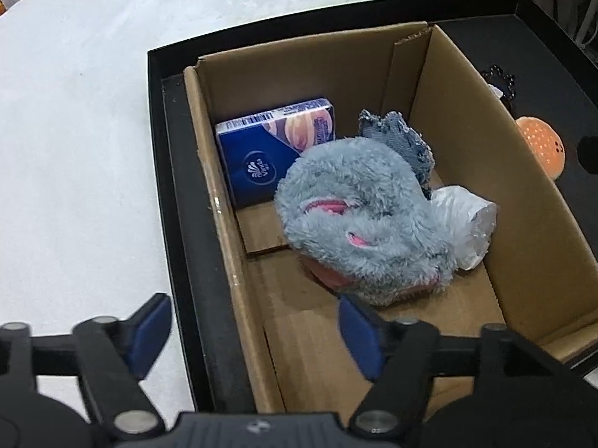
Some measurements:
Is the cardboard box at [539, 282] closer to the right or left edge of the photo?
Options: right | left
right
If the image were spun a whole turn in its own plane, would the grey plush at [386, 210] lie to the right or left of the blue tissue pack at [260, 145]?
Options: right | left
right
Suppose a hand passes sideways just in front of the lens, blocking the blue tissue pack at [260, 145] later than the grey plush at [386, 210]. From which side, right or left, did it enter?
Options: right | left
right
